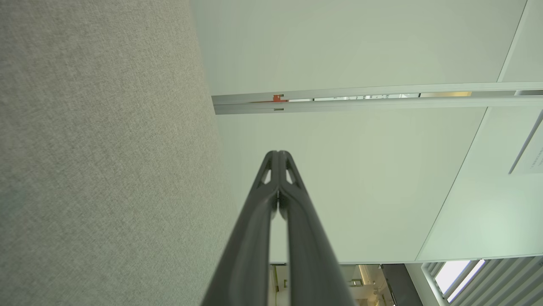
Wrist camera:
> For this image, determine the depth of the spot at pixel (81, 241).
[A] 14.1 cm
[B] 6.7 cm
A
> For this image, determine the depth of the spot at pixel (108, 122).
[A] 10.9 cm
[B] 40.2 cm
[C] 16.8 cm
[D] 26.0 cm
C
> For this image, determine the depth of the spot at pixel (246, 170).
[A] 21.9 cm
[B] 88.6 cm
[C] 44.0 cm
B
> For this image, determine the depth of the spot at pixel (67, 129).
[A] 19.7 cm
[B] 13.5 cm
B
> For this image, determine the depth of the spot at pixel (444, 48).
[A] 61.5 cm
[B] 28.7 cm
A
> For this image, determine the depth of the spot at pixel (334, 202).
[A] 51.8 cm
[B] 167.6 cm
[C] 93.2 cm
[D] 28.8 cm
C
